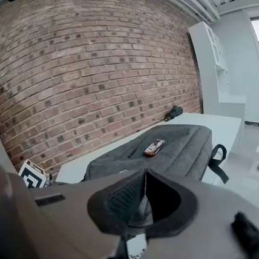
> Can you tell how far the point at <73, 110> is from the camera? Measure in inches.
approx. 21.8 in
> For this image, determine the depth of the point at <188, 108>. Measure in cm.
approx. 101.6 cm
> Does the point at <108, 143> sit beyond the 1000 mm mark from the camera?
no
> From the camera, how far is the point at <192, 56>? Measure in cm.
approx. 89.5 cm
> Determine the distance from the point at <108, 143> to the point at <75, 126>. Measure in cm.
approx. 25.5 cm
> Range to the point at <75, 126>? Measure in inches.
approx. 22.8 in
